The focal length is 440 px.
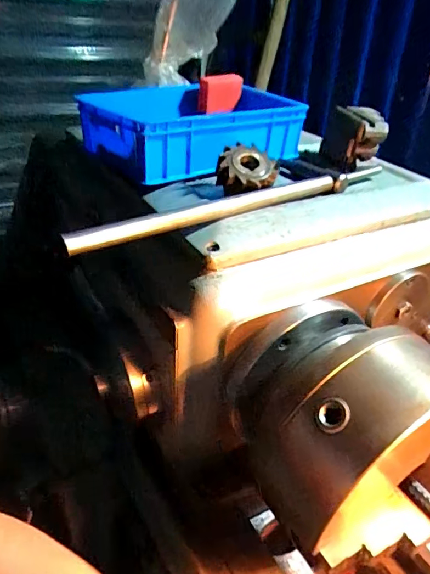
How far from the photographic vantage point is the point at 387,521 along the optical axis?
38.8 centimetres

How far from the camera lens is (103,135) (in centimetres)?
59.2

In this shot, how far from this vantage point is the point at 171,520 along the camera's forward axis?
24.74 inches

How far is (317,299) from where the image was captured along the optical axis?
499 mm

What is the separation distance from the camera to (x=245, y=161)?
0.537m

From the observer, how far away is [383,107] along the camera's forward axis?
118.5 centimetres

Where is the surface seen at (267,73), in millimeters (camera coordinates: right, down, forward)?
(152, -614, 1266)

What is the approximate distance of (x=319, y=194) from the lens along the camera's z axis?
56.9cm

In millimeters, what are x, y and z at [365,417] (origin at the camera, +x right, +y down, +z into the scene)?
(126, 109, 368)

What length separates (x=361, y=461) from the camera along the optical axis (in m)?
0.353

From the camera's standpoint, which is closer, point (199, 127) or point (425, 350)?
point (425, 350)

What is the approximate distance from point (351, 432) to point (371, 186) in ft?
1.209

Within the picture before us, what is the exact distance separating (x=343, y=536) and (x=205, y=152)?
455 mm

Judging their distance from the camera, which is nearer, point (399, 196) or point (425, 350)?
point (425, 350)

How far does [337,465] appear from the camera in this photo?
0.363 m

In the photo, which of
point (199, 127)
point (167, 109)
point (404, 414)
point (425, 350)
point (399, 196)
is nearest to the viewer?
point (404, 414)

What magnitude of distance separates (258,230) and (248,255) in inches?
1.30

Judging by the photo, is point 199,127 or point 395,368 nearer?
point 395,368

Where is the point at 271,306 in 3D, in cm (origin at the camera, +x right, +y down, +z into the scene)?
(6.0, 2.1, 47.4)

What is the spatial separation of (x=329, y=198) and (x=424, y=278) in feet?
0.555

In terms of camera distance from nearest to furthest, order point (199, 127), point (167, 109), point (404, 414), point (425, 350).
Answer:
point (404, 414), point (425, 350), point (199, 127), point (167, 109)

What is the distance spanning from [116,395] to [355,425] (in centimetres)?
36.4

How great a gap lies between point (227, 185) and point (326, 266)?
15.3 centimetres
